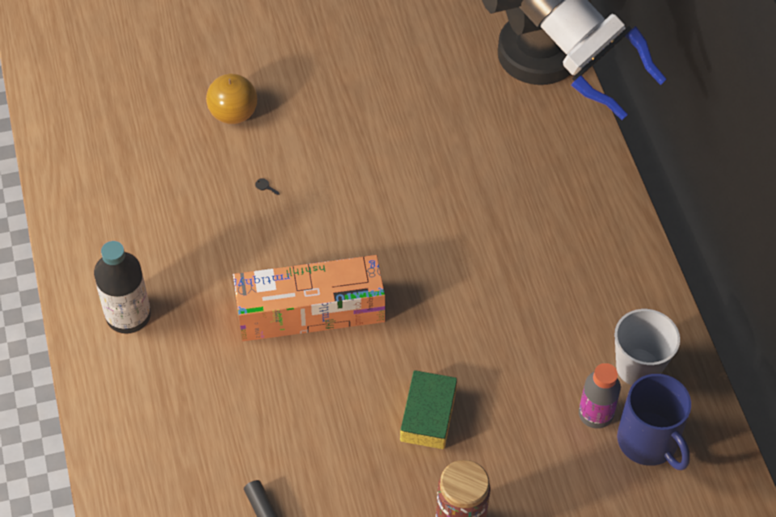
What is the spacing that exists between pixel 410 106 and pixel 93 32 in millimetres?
524

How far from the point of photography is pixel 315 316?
2.165 metres

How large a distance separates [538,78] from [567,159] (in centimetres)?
14.8

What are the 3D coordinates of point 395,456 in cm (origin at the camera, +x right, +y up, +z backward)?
(1.0, -26.4, -209.2)

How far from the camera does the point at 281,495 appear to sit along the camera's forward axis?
2.060 metres

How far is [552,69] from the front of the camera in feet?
7.949

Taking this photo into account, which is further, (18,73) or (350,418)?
(18,73)

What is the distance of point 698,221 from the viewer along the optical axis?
2.289m

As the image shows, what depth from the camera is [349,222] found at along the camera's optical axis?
2302mm

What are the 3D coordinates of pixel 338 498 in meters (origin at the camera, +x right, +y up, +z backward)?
(-0.065, -0.313, -2.059)

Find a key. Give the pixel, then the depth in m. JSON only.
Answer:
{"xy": [265, 186], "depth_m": 2.334}

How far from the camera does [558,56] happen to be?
2.437m

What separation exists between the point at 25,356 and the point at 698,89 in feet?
5.003

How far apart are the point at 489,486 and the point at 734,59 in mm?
635

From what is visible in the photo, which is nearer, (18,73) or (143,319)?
(143,319)

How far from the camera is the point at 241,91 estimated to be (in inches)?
92.61

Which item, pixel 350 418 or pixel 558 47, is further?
pixel 558 47

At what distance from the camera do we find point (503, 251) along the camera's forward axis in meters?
2.276
